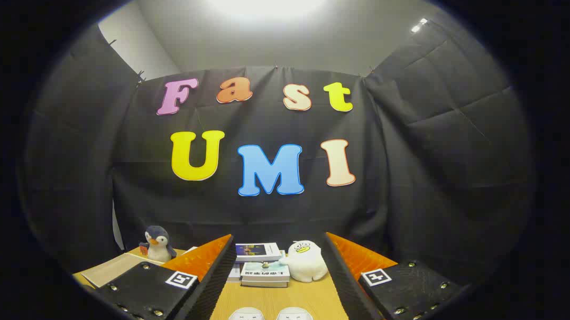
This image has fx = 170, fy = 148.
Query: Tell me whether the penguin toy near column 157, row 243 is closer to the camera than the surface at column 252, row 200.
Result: Yes.
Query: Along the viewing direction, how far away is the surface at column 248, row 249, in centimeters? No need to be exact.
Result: 62
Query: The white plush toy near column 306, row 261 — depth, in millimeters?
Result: 500
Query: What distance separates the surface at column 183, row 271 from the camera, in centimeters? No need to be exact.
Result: 7
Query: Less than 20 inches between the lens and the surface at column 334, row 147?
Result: No.
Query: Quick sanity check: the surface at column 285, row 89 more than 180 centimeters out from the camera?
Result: No.
